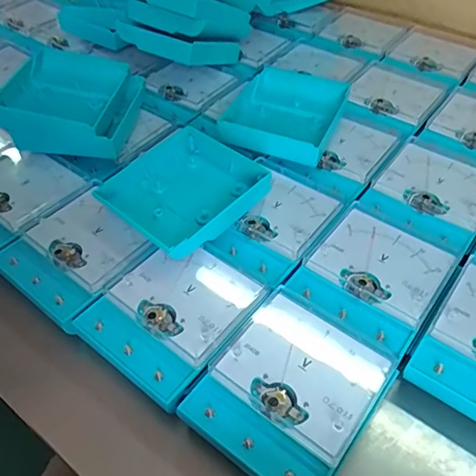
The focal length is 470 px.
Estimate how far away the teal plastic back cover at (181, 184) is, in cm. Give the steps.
Opposite edges: (93, 194), (270, 174)
Physical span ≈ 15.7 cm
Span in the image = √((270 − 93)² + (194 − 174)²) = 178 px
Depth = focal length × physical span ÷ span in the image = 470 × 15.7 ÷ 178 = 41.5 cm
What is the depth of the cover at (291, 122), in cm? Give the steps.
Opposite edges: (233, 100), (335, 127)
Physical span ≈ 11.1 cm
Span in the image = √((335 − 233)² + (127 − 100)²) = 106 px
Depth = focal length × physical span ÷ span in the image = 470 × 11.1 ÷ 106 = 49.2 cm
